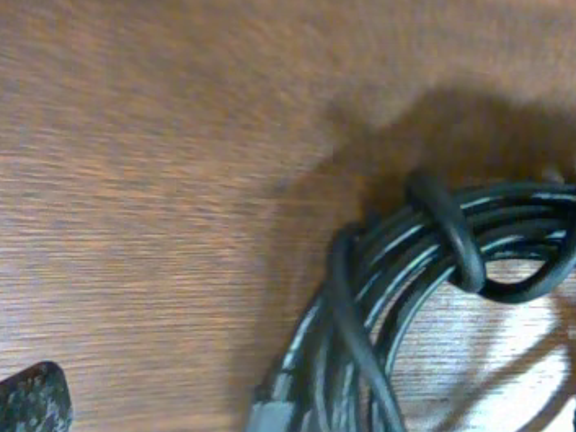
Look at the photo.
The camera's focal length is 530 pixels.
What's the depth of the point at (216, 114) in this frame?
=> About 14.7 centimetres.
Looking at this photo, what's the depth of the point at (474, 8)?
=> About 14.5 centimetres.
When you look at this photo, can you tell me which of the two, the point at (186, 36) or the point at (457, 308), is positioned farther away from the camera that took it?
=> The point at (457, 308).
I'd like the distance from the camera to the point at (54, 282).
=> About 15.4 centimetres.
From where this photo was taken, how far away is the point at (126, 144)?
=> About 14.7 centimetres.
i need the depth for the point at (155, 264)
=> About 15.5 centimetres.
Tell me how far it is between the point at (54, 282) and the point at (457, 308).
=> About 12.0 centimetres.
